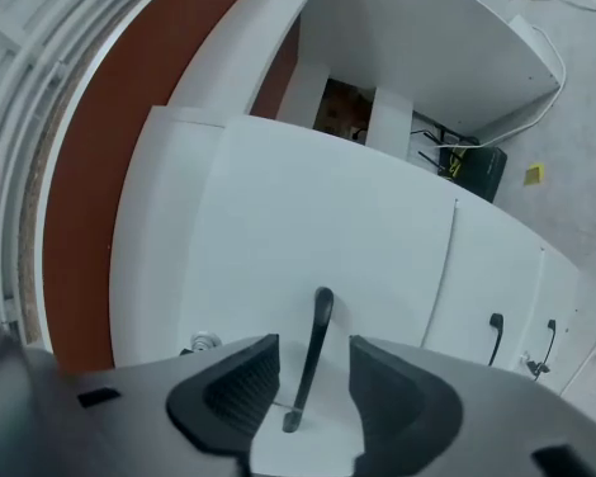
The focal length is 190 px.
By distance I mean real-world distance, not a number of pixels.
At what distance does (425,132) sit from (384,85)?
8.95 inches

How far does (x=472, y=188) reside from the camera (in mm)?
482

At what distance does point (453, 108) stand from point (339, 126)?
425 millimetres

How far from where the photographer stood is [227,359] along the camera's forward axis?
0.221ft

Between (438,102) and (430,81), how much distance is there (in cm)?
9.1

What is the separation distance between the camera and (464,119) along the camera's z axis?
485mm

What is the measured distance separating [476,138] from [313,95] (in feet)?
2.025

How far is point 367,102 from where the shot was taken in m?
0.644

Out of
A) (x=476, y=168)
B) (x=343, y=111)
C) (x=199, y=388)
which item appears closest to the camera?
(x=199, y=388)

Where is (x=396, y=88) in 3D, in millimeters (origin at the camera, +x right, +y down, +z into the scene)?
(320, -510, 502)

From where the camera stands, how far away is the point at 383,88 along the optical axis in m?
0.526

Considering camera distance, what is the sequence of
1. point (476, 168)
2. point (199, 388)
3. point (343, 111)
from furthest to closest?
point (343, 111)
point (476, 168)
point (199, 388)

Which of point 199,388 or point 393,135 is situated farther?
point 393,135

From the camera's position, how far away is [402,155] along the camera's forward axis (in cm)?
56.1

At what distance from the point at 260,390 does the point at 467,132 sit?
37.26 inches

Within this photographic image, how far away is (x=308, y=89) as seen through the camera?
549 millimetres

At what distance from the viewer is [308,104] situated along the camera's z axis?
1.845ft

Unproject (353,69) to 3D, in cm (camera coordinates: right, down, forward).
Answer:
(16.9, -55.4, 49.2)

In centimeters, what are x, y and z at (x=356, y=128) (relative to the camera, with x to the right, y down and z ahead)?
(22.4, -43.1, 67.2)

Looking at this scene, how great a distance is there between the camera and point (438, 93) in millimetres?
444

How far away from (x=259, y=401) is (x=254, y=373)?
0.022 m
